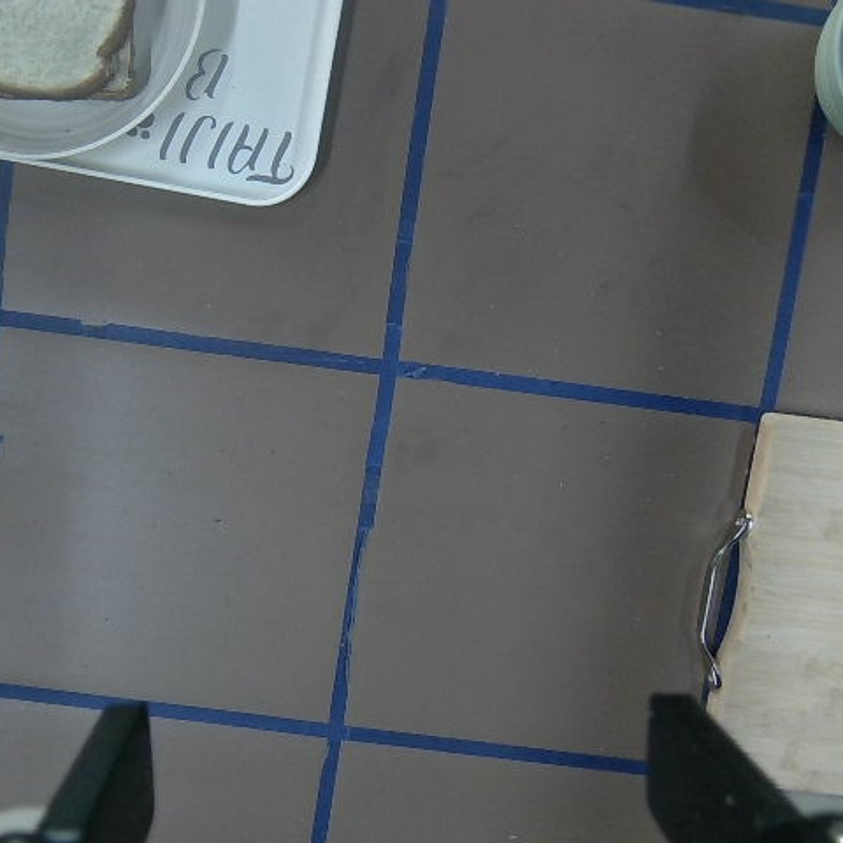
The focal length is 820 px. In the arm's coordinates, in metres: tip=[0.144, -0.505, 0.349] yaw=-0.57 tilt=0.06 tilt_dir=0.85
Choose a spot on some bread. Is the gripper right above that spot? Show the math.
Bread: pixel (20, 48)
Going straight down, the gripper lands at: (350, 484)
Error right in the image ≈ -0.176 m
Error up in the image ≈ 0.248 m
Image right, in the arm's axes = (cos(yaw), sin(yaw)) = (cos(-0.57), sin(-0.57)) = (0.842, -0.540)
Image up, in the arm's axes = (-sin(yaw), cos(yaw)) = (0.540, 0.842)
Move = error right × image right + error up × image up = -0.176 × (0.842, -0.540) + 0.248 × (0.540, 0.842) = (-0.014, 0.304) m
Goal = tip + move = (0.144, -0.505) + (-0.014, 0.304) = (0.130, -0.201) m
Length of the move = √((-0.014)² + 0.304²) = 0.304 m
Lined up (within 0.02 m)? 0.304 ≥ 0.02, so no
